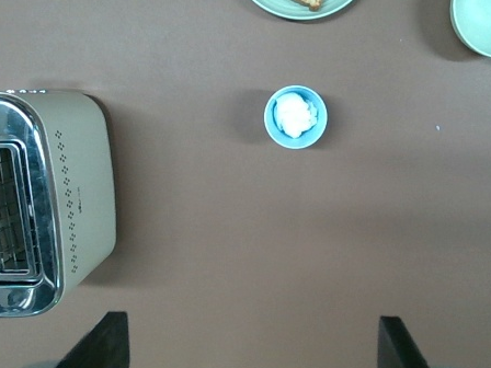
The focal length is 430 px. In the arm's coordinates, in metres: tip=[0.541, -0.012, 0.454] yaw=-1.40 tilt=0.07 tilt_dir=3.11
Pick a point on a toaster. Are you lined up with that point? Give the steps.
Toaster: pixel (30, 149)
Where the gripper would land: (278, 171)
Gap right in the picture ≈ -0.252 m
Gap up in the picture ≈ 0.054 m
Picture right, in the arm's axes = (cos(yaw), sin(yaw)) = (cos(-1.40), sin(-1.40)) = (0.170, -0.985)
Picture up, in the arm's axes = (-sin(yaw), cos(yaw)) = (0.985, 0.170)
Move = gap right × picture right + gap up × picture up = -0.252 × (0.170, -0.985) + 0.054 × (0.985, 0.170) = (0.010, 0.257) m
New position = tip + move = (0.541, -0.012) + (0.010, 0.257) = (0.551, 0.245) m
Length of the move = √(0.010² + 0.257²) = 0.257 m
Lined up (within 0.02 m)? 0.257 ≥ 0.02, so no
